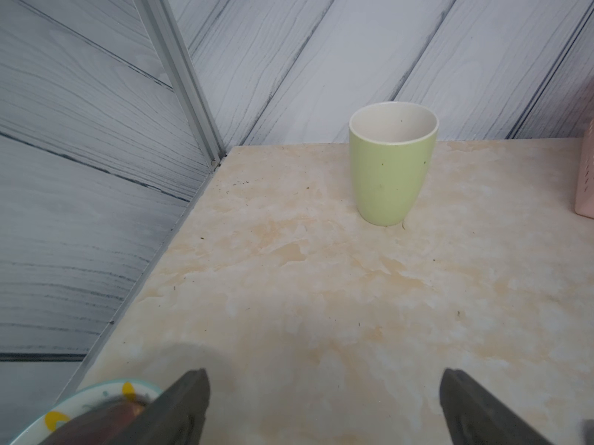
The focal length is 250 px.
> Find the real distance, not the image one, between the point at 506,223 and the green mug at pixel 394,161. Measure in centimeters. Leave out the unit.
15.6
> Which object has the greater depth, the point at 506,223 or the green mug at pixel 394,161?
point at 506,223
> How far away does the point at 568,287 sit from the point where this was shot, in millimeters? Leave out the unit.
196
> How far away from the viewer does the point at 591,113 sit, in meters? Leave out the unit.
0.327
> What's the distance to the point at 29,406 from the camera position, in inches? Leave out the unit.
9.0
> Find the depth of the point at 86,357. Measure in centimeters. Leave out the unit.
27.0
